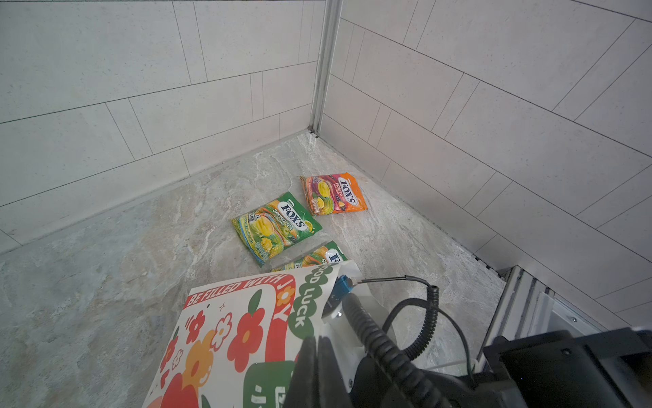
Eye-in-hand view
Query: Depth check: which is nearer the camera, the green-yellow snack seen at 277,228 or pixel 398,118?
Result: The green-yellow snack seen at 277,228
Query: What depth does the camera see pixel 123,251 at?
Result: 0.451 metres
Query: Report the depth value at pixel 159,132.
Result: 0.505 metres
